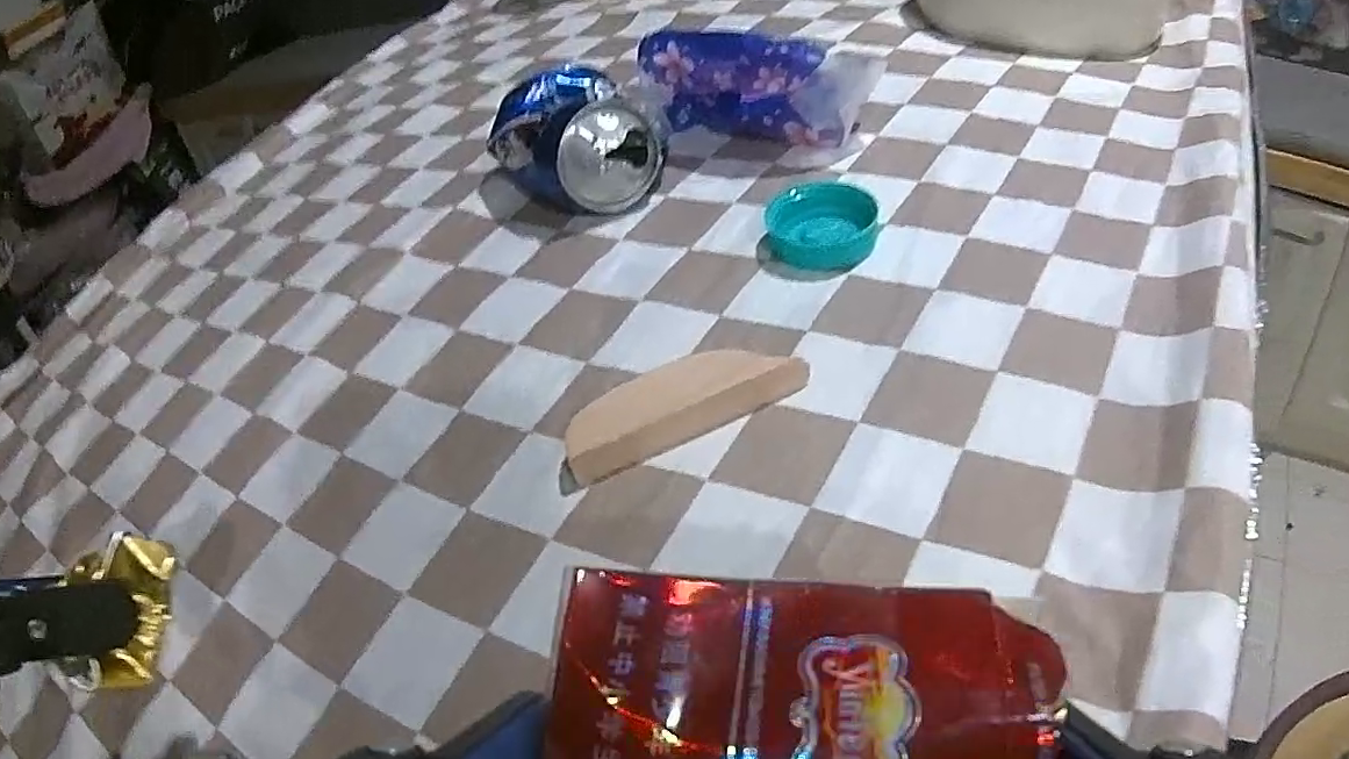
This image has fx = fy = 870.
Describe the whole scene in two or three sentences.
A table covered with a brown and white checked cloth holds a crushed blue can, a blue and purple flowered wrapper, a teal lid and a tan wedge-shaped piece. A shiny red packet is close to the camera at the bottom, between dark gripper fingers, and something gold and crinkled is at the left edge. Part of a pale container shows at the far end of the table, with cluttered surroundings on the left and cabinets on the right.
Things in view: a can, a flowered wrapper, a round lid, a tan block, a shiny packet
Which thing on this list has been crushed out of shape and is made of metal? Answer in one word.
Can
Judging by the image, how wide do you think the teal lid @ 823,223 is?
0.052 m
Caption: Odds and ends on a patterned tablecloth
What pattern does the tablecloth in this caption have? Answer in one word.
Checkered
